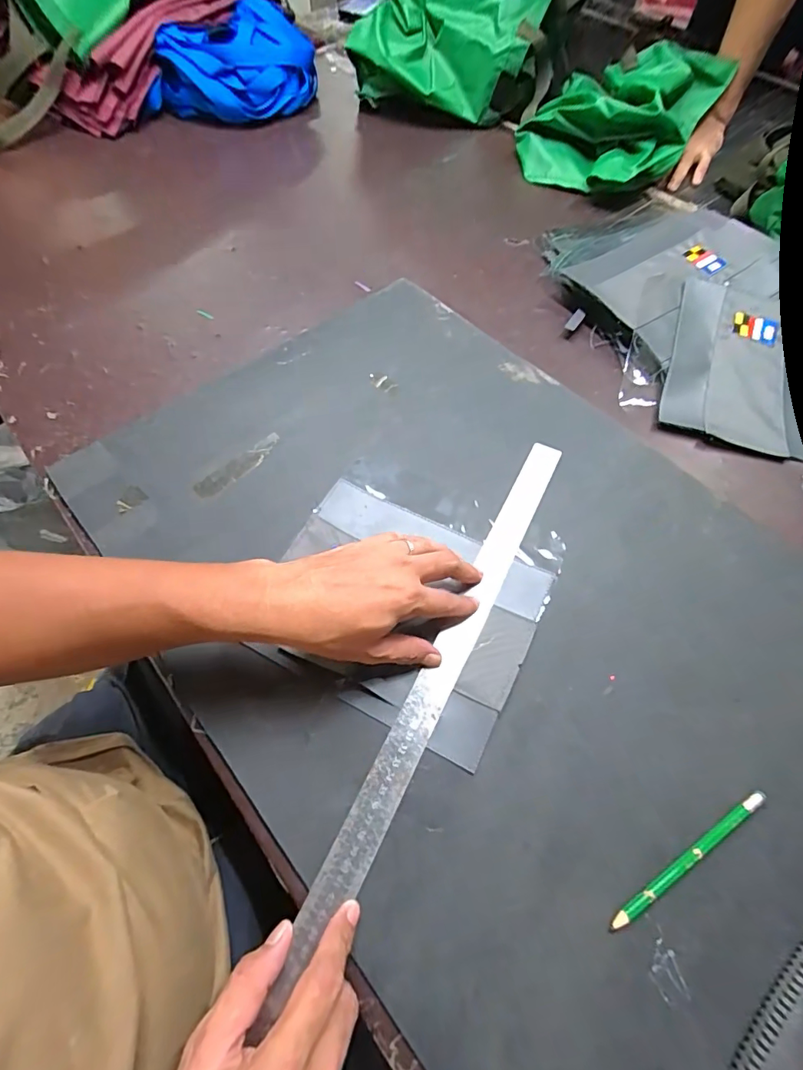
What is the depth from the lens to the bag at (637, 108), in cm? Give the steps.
Edges: (515, 153), (735, 69)
Actual size across the line of sight ≈ 36.8 cm
Size in the image = sqrt((735 - 515)^2 + (153 - 69)^2) = 235 px
Focal length ≈ 470 px
Distance from the camera = focal length * actual size / size in the image = 470 * 36.8 / 235 = 73.6 cm
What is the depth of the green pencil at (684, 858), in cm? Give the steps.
Edges: (609, 931), (764, 793)
Actual size across the line of sight ≈ 13.6 cm
Size in the image = sqrt((764 - 609)^2 + (931 - 793)^2) = 208 px
Distance from the camera = focal length * actual size / size in the image = 470 * 13.6 / 208 = 30.7 cm
